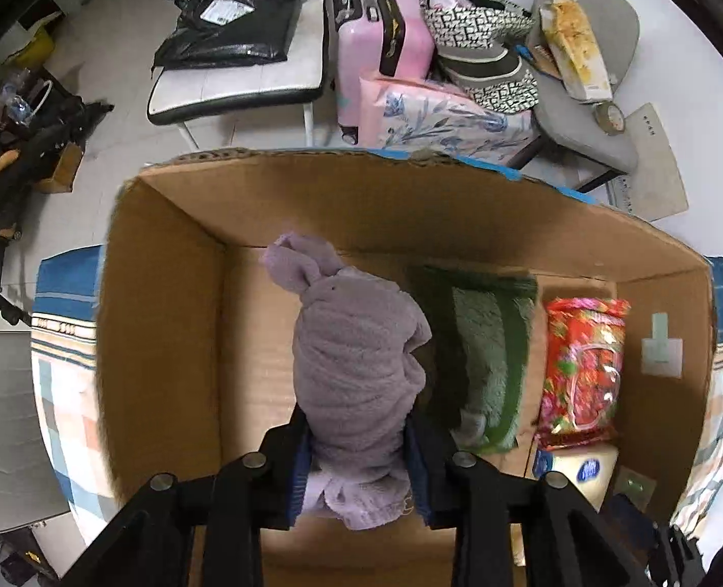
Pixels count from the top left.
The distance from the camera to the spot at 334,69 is 0.648 m.
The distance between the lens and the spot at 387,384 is 0.091 m.
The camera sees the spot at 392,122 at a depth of 0.699 m.
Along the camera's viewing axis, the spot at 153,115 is 0.515 m out.
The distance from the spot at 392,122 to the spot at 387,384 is 0.763 m.
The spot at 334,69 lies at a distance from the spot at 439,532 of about 0.892 m.
